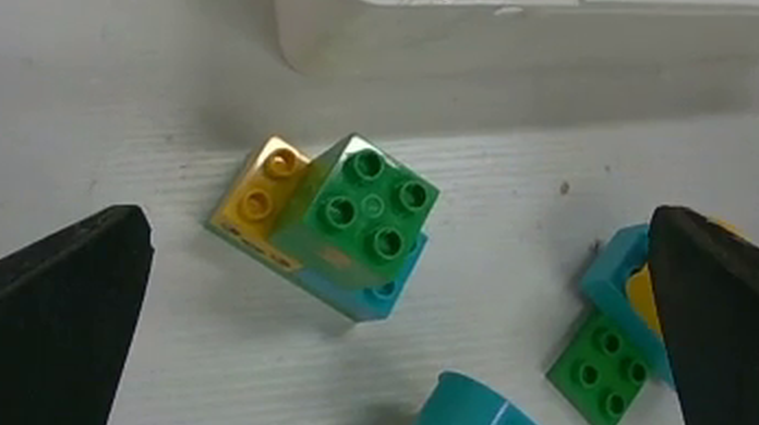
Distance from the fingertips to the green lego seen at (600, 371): 8 inches.
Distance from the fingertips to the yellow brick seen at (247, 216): 5 inches.
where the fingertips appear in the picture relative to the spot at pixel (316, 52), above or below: Below.
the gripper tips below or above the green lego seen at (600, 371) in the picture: Above.
